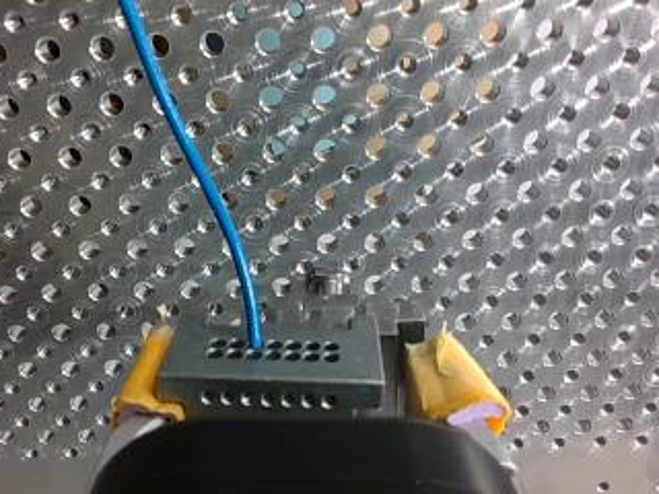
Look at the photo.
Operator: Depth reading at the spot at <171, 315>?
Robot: 27.3 centimeters
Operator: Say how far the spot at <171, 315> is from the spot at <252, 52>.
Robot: 11.9 centimeters
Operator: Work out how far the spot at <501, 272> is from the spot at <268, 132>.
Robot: 11.5 centimeters
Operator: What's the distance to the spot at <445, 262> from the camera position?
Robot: 26.8 centimeters
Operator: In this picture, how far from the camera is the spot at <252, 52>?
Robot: 22.8 centimeters
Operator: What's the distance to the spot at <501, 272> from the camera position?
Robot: 26.8 centimeters
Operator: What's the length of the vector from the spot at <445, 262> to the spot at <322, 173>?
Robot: 6.7 centimeters
